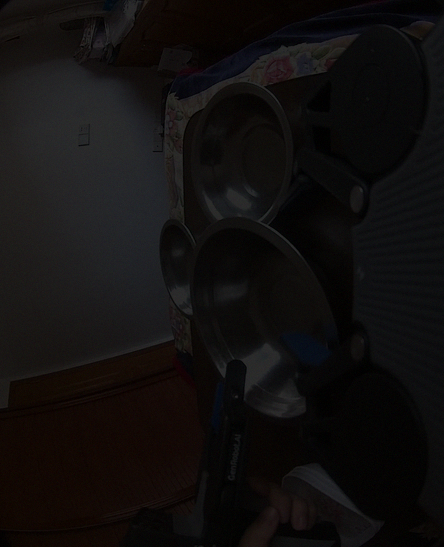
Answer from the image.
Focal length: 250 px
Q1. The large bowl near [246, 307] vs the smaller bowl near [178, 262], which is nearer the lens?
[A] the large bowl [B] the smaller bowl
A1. A

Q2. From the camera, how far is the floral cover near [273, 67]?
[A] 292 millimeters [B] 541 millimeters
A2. B

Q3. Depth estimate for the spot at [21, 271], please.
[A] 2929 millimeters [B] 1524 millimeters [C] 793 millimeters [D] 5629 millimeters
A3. B

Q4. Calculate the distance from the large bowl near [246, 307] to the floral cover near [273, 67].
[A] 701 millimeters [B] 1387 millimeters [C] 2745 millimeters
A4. A

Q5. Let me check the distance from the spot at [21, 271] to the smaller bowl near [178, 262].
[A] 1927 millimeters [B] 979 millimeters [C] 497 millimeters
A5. A

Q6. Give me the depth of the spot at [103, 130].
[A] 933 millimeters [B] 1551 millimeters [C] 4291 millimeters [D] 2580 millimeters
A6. B

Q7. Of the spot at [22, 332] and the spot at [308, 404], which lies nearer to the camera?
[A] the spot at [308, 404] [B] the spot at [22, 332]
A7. A

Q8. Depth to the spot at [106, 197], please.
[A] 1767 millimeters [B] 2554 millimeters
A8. A

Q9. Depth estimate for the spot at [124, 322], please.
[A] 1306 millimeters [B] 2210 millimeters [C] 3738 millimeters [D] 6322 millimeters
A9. B

